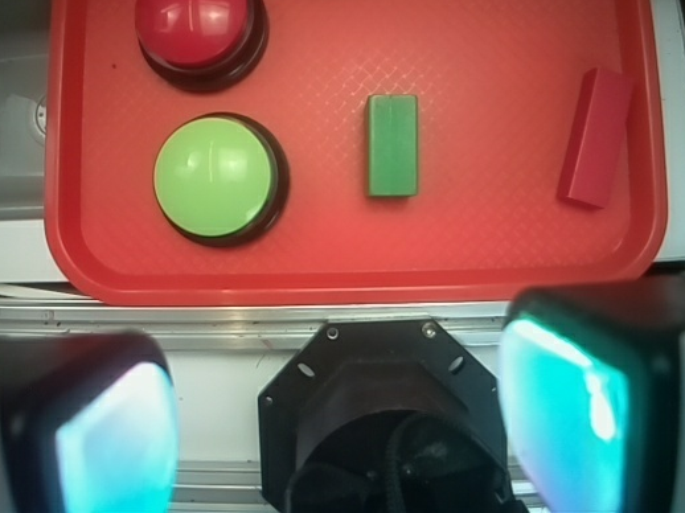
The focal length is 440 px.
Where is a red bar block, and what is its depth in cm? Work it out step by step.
Pixel: (595, 136)
Endpoints: (581, 205), (613, 71)
Size in pixels = √((613 - 581)² + (205 - 71)²) = 138 px
Physical size ≈ 9.2 cm
Depth = focal length · physical size / size in pixels = 440 · 9.2 / 138 = 29.3 cm
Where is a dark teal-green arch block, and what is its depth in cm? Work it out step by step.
Pixel: (393, 144)
Endpoints: (393, 95), (393, 196)
Size in pixels = 196 - 95 = 101 px
Physical size ≈ 6.0 cm
Depth = focal length · physical size / size in pixels = 440 · 6.0 / 101 = 26.1 cm
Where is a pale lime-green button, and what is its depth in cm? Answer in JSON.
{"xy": [214, 179], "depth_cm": 25.5}
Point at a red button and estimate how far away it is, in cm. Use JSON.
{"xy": [199, 15], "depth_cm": 25.4}
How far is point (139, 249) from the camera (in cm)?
28.3
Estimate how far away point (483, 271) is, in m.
0.28
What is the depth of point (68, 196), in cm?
27.8
